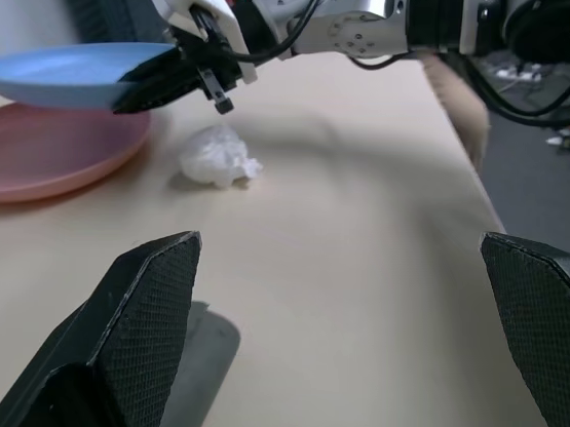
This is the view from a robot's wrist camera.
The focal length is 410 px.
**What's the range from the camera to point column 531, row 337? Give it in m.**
0.077 m

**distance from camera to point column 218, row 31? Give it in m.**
0.285 m

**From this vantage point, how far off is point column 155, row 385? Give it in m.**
0.072 m

